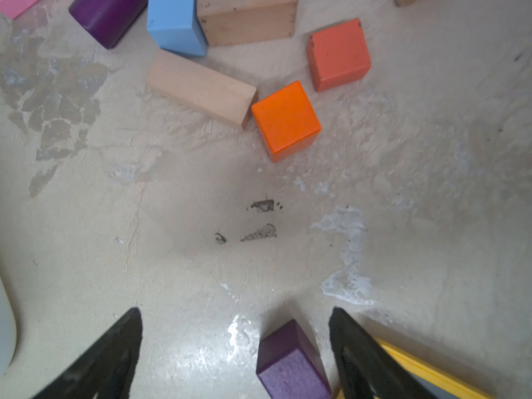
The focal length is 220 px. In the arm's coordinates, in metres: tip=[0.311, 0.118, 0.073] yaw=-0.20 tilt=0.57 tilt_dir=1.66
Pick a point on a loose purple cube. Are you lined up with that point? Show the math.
Loose purple cube: pixel (292, 363)
Where the gripper would land: (253, 284)
Offset right in the picture: about 0.024 m
Offset up in the picture: about -0.029 m
Picture right, in the arm's axes = (cos(yaw), sin(yaw)) = (cos(-0.20), sin(-0.20)) = (0.980, -0.199)
Picture up, in the arm's axes = (-sin(yaw), cos(yaw)) = (0.199, 0.980)
Move = offset right * picture right + offset up * picture up = 0.024 * (0.980, -0.199) + (-0.029) * (0.199, 0.980) = (0.018, -0.033) m
Goal = tip + move = (0.311, 0.118) + (0.018, -0.033) = (0.329, 0.085) m
Distance to move = sqrt(0.018^2 + (-0.033)^2) = 0.038 m
Lined up (within 0.02 m)? 0.038 >= 0.02, so no
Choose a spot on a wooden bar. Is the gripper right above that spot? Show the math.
Wooden bar: pixel (200, 90)
Where the gripper would land: (253, 284)
Offset right in the picture: about -0.033 m
Offset up in the picture: about 0.121 m
Picture right, in the arm's axes = (cos(yaw), sin(yaw)) = (cos(-0.20), sin(-0.20)) = (0.980, -0.199)
Picture up, in the arm's axes = (-sin(yaw), cos(yaw)) = (0.199, 0.980)
Move = offset right * picture right + offset up * picture up = -0.033 * (0.980, -0.199) + 0.121 * (0.199, 0.980) = (-0.008, 0.125) m
Goal = tip + move = (0.311, 0.118) + (-0.008, 0.125) = (0.303, 0.243) m
Distance to move = sqrt((-0.008)^2 + 0.125^2) = 0.125 m
Lined up (within 0.02 m)? 0.125 >= 0.02, so no
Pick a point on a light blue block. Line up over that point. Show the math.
Light blue block: pixel (176, 27)
Where the gripper would land: (253, 284)
Offset right in the picture: about -0.044 m
Offset up in the picture: about 0.150 m
Picture right, in the arm's axes = (cos(yaw), sin(yaw)) = (cos(-0.20), sin(-0.20)) = (0.980, -0.199)
Picture up, in the arm's axes = (-sin(yaw), cos(yaw)) = (0.199, 0.980)
Move = offset right * picture right + offset up * picture up = -0.044 * (0.980, -0.199) + 0.150 * (0.199, 0.980) = (-0.013, 0.156) m
Goal = tip + move = (0.311, 0.118) + (-0.013, 0.156) = (0.298, 0.274) m
Distance to move = sqrt((-0.013)^2 + 0.156^2) = 0.157 m
Lined up before the move (within 0.02 m)? 0.157 >= 0.02, so no
